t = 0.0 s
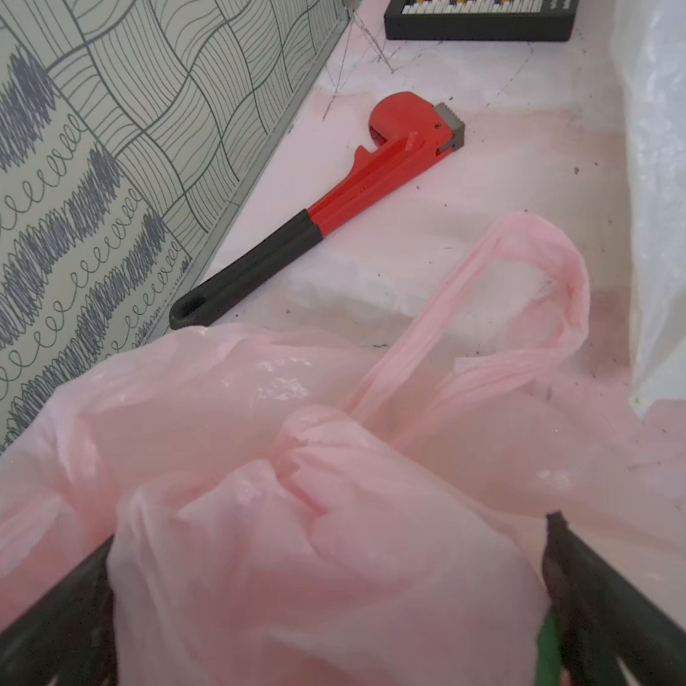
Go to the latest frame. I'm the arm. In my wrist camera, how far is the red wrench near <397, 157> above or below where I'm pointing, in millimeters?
Up 54 mm.
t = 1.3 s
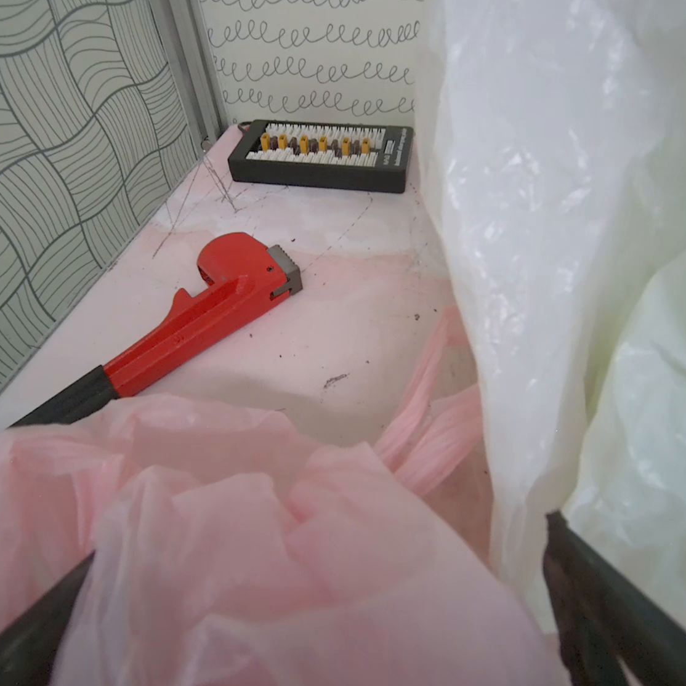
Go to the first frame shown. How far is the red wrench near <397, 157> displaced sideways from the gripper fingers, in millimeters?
Right 37 mm.
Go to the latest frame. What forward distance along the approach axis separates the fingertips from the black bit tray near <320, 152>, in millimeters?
Around 288 mm.
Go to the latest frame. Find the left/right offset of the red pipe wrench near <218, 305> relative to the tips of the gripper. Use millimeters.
Left 68 mm.
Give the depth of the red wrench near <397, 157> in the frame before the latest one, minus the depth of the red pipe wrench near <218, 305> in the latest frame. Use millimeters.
36 mm.
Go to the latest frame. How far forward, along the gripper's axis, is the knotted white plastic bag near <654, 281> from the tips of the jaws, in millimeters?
Around 31 mm.
